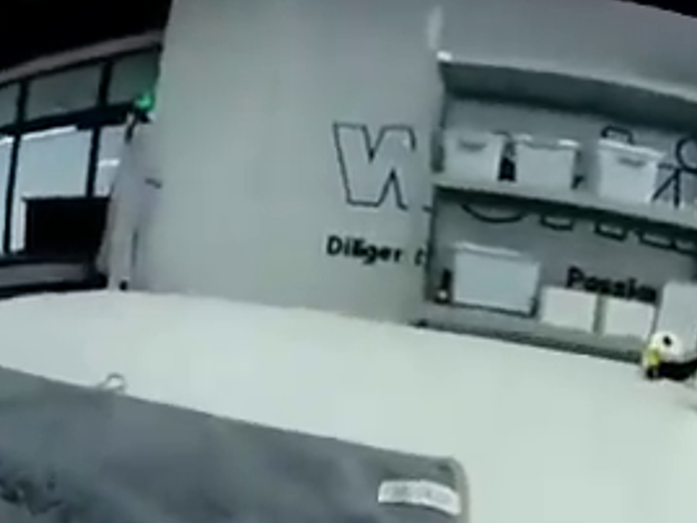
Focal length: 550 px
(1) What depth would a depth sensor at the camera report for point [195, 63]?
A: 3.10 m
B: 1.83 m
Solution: A
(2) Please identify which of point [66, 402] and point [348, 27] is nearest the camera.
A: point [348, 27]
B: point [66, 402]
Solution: B
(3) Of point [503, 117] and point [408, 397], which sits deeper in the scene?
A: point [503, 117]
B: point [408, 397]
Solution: A
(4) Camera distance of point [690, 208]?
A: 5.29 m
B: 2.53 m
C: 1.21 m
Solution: B
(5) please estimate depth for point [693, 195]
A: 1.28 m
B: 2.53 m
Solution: B
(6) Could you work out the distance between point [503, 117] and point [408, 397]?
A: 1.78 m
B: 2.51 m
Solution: B
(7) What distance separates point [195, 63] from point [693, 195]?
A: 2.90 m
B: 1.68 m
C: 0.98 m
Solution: A
